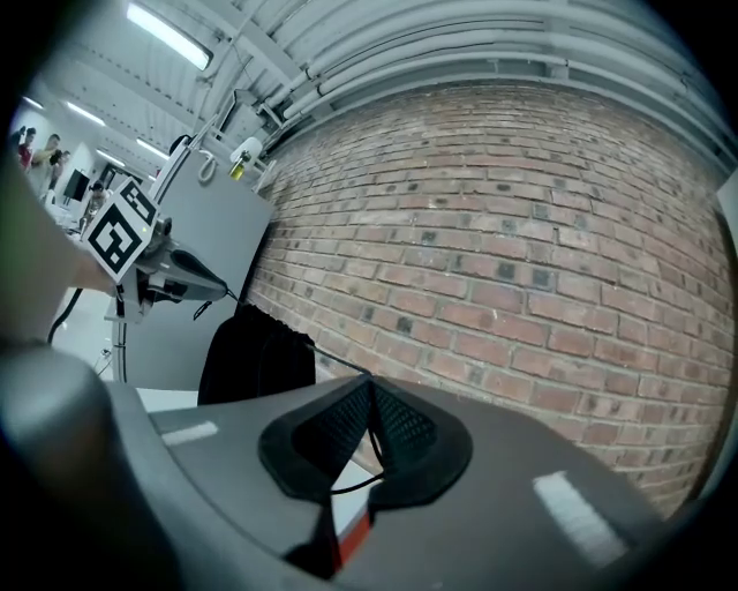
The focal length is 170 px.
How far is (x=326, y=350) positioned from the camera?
1.618 feet

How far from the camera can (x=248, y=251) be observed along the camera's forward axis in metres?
0.721

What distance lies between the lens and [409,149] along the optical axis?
0.540 m

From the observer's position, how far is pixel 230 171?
566 mm

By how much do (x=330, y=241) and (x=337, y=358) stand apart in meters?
0.393

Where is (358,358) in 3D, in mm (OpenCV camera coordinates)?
(-37, 174, 440)

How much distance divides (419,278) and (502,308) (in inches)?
7.80

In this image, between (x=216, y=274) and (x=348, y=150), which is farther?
(x=348, y=150)

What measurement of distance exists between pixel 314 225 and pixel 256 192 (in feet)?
2.722

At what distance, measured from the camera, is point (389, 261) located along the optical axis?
466 millimetres

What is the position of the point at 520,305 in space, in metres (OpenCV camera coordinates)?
(0.306, 0.027, 0.295)

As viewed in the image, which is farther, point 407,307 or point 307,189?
point 307,189

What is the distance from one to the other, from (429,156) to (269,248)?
843mm

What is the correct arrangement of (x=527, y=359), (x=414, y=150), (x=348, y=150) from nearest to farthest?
(x=527, y=359), (x=414, y=150), (x=348, y=150)

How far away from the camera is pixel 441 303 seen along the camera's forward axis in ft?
1.237

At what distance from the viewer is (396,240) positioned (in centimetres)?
47.0

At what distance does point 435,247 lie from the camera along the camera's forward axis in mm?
415
